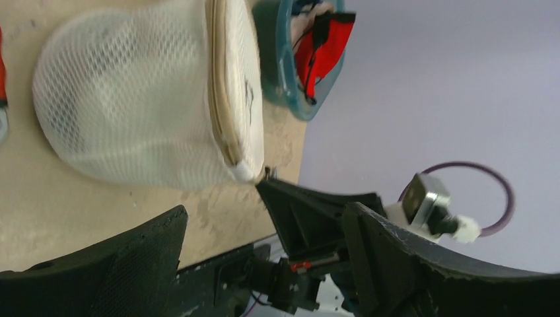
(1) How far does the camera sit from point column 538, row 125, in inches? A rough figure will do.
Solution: Approximately 25 in
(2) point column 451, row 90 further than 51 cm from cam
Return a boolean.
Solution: True
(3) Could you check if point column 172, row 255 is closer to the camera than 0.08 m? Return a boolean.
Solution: False
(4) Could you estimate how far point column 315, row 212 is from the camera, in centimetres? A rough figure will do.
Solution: Approximately 27 cm
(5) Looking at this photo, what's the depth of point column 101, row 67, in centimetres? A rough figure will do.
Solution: Approximately 19 cm
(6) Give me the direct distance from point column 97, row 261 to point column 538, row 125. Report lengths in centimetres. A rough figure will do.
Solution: Approximately 84 cm
